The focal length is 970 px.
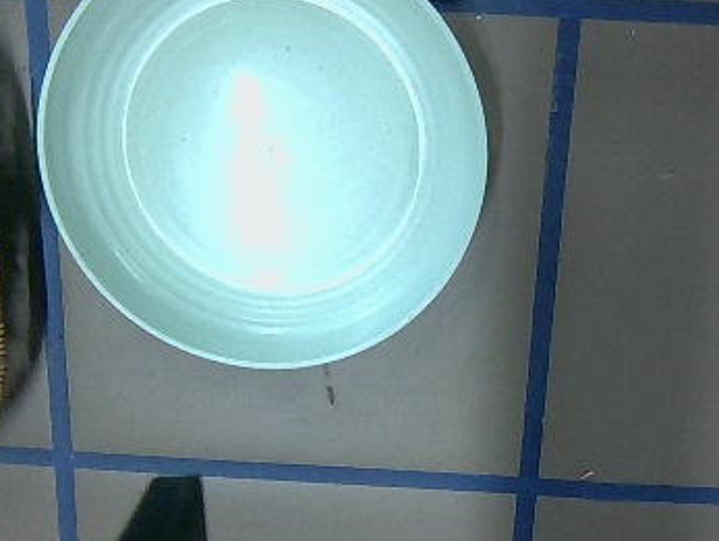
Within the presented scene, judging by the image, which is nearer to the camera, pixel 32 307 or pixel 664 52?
pixel 664 52

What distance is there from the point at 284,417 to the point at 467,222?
141mm

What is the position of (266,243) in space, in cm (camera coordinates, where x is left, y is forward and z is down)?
(4.3, 45.4, -1.3)

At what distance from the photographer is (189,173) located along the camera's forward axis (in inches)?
17.66

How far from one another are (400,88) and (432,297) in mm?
94

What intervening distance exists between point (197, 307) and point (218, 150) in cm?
7.4

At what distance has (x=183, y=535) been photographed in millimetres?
134

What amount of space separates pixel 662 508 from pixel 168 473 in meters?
0.253

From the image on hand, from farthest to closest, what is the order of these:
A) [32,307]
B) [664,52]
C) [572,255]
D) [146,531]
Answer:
[32,307], [572,255], [664,52], [146,531]

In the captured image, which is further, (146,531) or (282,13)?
(282,13)

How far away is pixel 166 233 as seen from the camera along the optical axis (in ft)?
1.497

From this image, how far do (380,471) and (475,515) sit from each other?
0.054m

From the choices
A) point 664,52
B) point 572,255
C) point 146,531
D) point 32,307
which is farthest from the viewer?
point 32,307

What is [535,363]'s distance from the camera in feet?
1.539

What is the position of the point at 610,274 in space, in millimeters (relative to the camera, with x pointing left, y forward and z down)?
(-118, 452, 2)

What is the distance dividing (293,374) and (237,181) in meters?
0.101

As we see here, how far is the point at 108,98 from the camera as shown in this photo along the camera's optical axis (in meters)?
0.438

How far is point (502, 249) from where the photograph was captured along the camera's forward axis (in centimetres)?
45.3

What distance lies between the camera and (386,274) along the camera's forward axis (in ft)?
1.467

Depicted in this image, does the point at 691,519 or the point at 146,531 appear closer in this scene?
the point at 146,531

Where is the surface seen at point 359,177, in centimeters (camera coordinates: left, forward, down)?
(0.0, 44.2, -4.2)

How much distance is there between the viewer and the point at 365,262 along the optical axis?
0.451 metres

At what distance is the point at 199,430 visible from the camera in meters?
0.497
